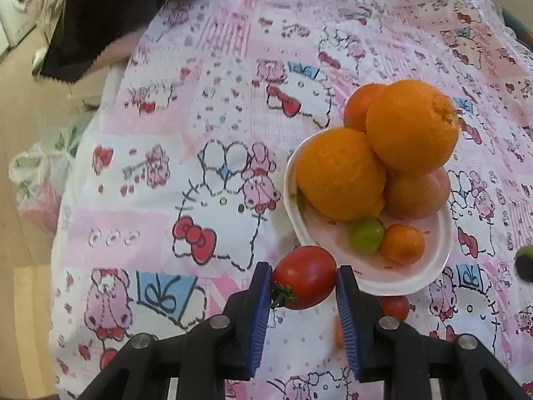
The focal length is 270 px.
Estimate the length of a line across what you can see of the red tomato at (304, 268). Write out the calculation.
Real size ~ 3.1 cm
Edges: (304, 246), (304, 309)
Size in pixels = 309 - 246 = 63 px
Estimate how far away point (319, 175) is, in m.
0.220
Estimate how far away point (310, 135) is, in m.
0.307
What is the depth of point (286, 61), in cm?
36.9
